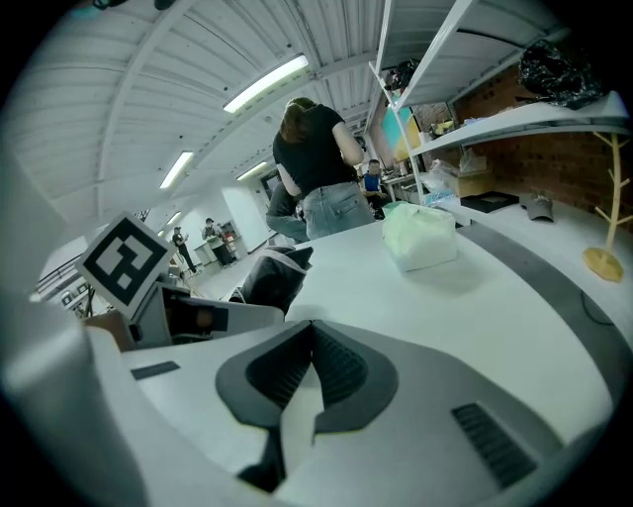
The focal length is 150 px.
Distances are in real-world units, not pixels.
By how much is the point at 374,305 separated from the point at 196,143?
3.697 meters

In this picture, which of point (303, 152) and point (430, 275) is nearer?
point (430, 275)

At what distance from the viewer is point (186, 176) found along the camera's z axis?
8.536 ft

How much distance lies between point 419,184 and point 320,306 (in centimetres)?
146.4

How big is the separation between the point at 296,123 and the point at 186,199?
5.859m

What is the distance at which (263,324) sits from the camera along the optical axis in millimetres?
134

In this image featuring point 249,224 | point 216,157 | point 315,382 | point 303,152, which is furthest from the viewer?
point 249,224

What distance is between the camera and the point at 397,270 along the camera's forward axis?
22.3cm

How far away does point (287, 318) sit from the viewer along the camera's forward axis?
22.6 cm

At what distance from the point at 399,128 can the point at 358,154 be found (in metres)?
1.592

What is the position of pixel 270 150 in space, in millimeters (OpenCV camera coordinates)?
(-1385, -3079, 3951)

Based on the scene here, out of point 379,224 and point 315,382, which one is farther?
point 379,224

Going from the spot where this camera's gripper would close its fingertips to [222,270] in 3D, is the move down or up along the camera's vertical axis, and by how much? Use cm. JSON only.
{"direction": "down", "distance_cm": 53.2}

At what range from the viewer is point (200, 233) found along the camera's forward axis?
4587mm

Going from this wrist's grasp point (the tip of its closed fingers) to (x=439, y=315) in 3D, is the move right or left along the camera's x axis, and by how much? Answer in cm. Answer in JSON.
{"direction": "right", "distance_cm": 14.1}

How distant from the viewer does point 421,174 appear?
109.1cm

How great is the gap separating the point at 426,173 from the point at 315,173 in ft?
3.677

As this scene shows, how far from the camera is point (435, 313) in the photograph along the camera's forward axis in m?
0.132

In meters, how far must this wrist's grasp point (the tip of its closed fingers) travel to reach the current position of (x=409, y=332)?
0.112

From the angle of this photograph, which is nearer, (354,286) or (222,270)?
(354,286)

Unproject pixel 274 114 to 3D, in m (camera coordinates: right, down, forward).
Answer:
(-0.862, -2.838, 2.404)

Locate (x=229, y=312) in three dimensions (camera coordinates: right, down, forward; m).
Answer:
(-0.073, 0.052, 0.111)

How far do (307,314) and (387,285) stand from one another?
0.128 metres

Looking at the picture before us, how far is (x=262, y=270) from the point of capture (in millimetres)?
156

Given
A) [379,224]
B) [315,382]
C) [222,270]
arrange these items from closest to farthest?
1. [315,382]
2. [379,224]
3. [222,270]

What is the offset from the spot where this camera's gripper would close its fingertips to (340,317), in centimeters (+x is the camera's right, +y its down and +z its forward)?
(4.0, 3.6, 8.2)

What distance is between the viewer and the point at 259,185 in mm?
5278
